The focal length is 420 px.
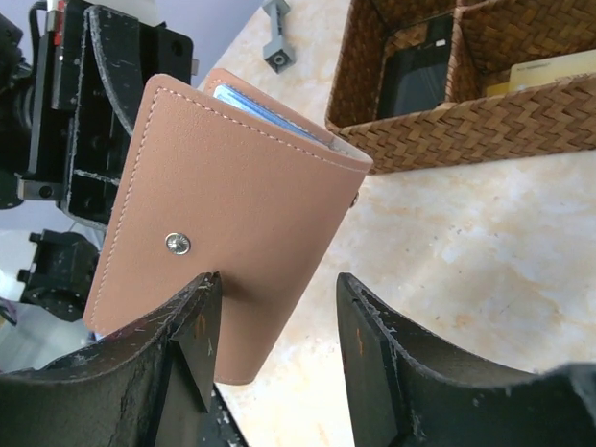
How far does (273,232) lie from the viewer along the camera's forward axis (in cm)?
14.2

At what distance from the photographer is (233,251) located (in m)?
0.145

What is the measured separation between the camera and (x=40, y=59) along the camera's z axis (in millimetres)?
191

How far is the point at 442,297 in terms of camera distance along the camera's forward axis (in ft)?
1.076

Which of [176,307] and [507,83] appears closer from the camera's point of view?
[176,307]

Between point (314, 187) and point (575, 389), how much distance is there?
0.348 ft

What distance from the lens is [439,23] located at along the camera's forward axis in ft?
1.433

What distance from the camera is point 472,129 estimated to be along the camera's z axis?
31.5 cm

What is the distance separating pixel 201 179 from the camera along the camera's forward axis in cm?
13.6

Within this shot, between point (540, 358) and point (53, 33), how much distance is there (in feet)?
1.103

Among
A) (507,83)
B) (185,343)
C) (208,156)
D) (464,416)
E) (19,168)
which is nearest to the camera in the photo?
(464,416)

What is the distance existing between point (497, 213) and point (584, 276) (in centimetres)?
7.5

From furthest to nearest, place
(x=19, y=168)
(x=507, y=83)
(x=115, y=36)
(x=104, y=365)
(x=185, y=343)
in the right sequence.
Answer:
(x=507, y=83) → (x=19, y=168) → (x=115, y=36) → (x=185, y=343) → (x=104, y=365)

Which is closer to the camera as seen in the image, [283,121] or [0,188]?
[283,121]

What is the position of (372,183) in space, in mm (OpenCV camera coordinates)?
(73, -39, 412)

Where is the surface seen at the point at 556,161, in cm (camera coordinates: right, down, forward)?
(19.8, -4.8, 32.2)

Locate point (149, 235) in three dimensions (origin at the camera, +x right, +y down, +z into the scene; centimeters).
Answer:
(-5.2, 0.4, 14.4)

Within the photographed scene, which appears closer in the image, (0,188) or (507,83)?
(0,188)

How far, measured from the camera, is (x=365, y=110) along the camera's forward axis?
17.07 inches

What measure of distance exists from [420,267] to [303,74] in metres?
0.324

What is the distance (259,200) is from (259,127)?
0.024m

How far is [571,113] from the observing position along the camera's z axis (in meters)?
0.278

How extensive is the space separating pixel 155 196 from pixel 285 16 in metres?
0.590
